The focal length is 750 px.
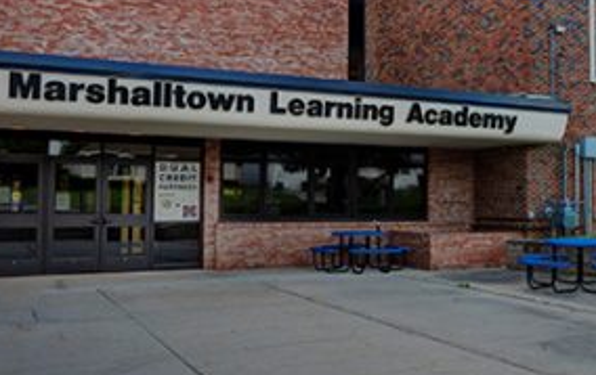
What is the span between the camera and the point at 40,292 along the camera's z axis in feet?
43.7

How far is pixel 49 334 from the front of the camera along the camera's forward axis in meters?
9.45

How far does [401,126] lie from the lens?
15720 mm

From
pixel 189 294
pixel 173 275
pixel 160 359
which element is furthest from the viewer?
pixel 173 275

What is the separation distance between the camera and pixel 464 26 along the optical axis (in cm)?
1894

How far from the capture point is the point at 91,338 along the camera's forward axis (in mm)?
9151

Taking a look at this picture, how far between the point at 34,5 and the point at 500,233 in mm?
11673

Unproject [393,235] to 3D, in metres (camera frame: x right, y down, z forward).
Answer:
(2.22, 1.10, 17.22)

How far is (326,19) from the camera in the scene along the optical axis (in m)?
20.4

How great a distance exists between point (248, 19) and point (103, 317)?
10813mm

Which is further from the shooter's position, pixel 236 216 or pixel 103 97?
pixel 236 216

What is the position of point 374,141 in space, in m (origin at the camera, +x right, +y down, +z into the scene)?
(1.78, -1.06, 17.20)

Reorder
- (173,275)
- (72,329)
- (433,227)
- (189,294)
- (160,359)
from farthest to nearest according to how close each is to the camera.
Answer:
1. (433,227)
2. (173,275)
3. (189,294)
4. (72,329)
5. (160,359)

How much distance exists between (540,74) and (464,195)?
12.2ft

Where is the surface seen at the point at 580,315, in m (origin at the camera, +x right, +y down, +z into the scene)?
(3.85, 1.75, 9.92)

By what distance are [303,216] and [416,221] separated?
2871 millimetres

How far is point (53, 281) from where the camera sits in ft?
48.5

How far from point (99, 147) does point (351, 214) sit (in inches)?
227

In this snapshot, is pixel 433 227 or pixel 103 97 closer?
pixel 103 97

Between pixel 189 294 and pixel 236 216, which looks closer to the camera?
pixel 189 294

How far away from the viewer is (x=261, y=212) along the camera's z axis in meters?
17.2

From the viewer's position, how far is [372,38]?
907 inches

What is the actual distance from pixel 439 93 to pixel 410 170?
3080 mm
